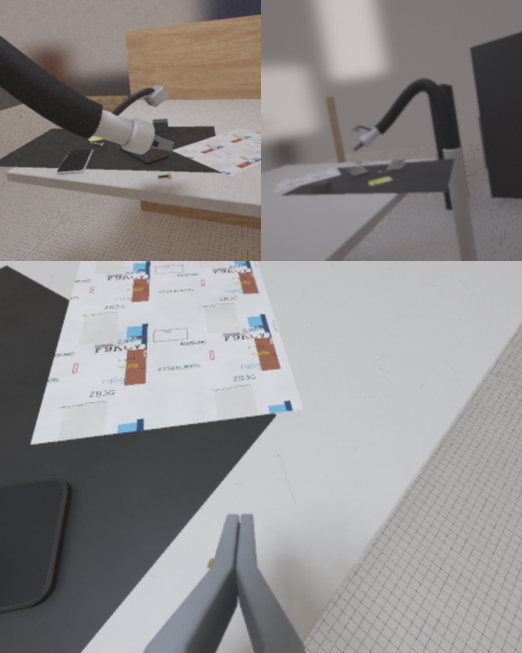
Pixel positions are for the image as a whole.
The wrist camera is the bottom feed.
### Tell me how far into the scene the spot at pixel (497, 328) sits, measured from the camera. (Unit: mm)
294 millimetres.

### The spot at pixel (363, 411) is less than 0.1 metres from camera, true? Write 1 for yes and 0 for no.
0

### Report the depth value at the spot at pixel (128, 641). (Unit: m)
The camera is 0.161 metres from the spot at pixel (128, 641).

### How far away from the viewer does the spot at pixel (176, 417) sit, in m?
Roughly 0.231 metres.

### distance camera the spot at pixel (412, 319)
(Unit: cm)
I'd say 29.8 centimetres.

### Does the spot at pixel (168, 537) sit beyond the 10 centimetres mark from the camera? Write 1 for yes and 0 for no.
1

